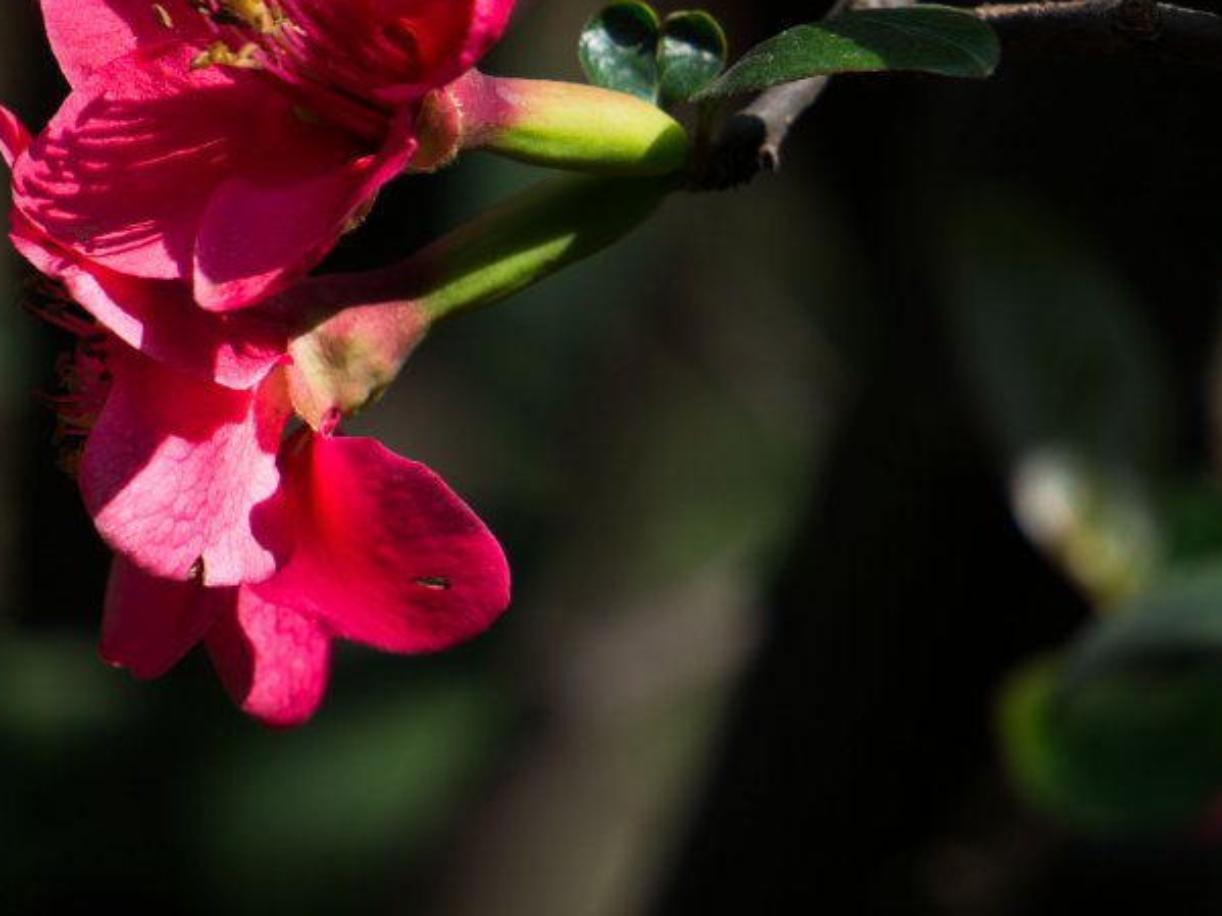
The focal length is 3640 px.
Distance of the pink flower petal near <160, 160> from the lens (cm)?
About 21.9 cm

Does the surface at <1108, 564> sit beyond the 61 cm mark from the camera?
Nope

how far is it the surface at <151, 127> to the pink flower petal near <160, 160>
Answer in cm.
About 0.3 cm

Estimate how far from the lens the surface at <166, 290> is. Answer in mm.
About 214 mm

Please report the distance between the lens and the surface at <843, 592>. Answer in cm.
About 37.1 cm

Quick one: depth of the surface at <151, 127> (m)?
About 0.222 m

